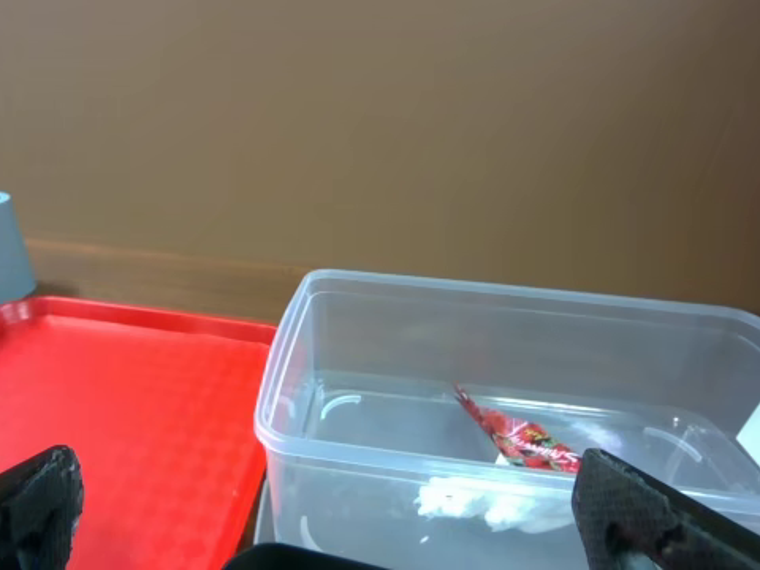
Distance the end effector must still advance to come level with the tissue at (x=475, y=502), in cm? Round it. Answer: 14 cm.
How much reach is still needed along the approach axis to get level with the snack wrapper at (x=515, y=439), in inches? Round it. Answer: 7 in.
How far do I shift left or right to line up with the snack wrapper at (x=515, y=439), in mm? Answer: 118 mm to the right.
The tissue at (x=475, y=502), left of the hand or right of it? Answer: Right.
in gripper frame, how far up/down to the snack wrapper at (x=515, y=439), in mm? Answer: 154 mm down.
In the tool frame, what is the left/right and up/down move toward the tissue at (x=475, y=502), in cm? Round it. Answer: 8 cm to the right, then 16 cm down.
